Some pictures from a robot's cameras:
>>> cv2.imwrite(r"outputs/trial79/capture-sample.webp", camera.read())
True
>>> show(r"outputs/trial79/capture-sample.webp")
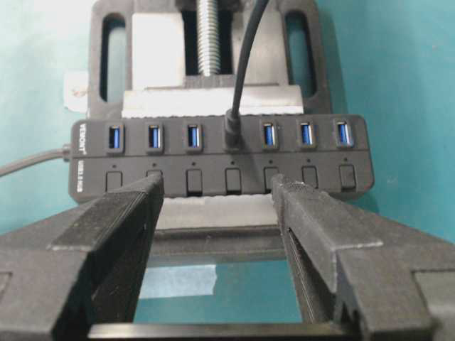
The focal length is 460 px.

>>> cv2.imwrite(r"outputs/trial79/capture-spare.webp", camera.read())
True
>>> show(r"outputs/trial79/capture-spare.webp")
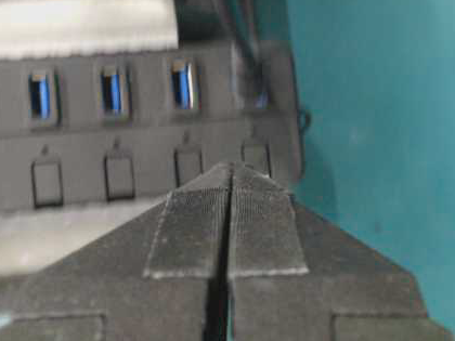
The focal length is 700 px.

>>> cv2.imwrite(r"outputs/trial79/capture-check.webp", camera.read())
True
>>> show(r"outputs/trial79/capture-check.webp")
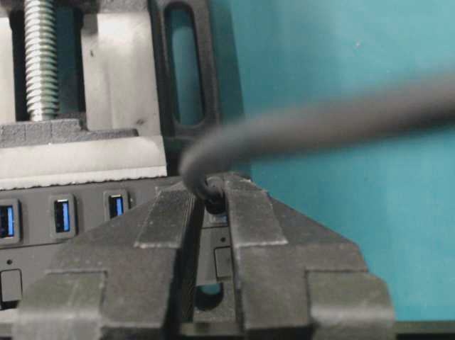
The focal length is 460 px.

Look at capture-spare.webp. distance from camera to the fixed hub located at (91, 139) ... 209 mm
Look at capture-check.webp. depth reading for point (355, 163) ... 260 mm
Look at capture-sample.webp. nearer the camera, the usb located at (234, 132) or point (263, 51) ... the usb located at (234, 132)
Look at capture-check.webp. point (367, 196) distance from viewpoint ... 257 mm
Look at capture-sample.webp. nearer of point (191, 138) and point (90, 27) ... point (191, 138)
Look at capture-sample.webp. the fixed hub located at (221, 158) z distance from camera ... 247 mm
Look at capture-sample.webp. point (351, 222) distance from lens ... 95 mm
